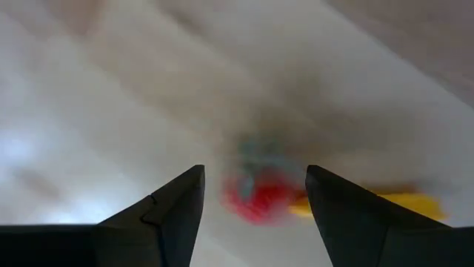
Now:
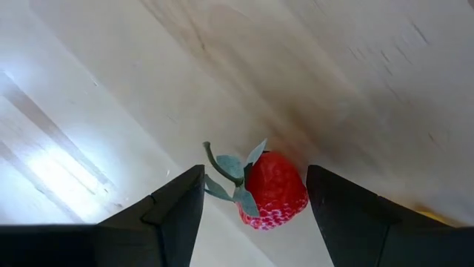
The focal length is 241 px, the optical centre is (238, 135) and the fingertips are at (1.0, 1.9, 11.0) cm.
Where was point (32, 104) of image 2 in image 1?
[38, 177]
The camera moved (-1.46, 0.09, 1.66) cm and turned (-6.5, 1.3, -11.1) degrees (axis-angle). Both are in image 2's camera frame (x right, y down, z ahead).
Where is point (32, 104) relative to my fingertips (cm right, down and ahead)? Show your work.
Same point in image 1: (38, 177)
Lens distortion: small
With the camera's turn undone = (38, 177) rotated by (6.5, -1.3, 11.1) degrees = (28, 110)
Disparity in y = 110 − 104 = 6 px, too small to triangulate
Depth ≈ 14.8 cm
Right of the camera ≈ -12.9 cm
Down from the camera ≈ -1.9 cm
From the fingertips = (right, down, depth) − fingertips = (-12.9, -1.9, 14.8) − (1.0, 1.9, 11.0) = (-13.9, -3.8, 3.8) cm
If I closed now, would that point be between the fingertips? no
